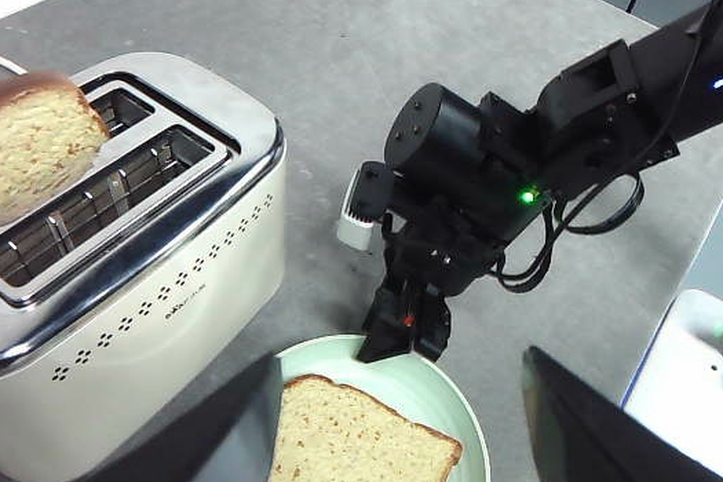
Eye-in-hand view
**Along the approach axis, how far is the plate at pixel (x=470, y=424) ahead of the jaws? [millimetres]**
The plate at pixel (x=470, y=424): 272 millimetres.

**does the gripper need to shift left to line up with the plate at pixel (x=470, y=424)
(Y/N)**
N

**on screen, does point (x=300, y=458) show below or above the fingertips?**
In the photo, point (x=300, y=458) is below the fingertips.

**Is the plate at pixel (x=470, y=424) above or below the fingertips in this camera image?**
In the camera image, the plate at pixel (x=470, y=424) is below the fingertips.

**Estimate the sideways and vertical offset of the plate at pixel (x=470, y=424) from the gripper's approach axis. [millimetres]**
Shift 47 millimetres right and 233 millimetres down.

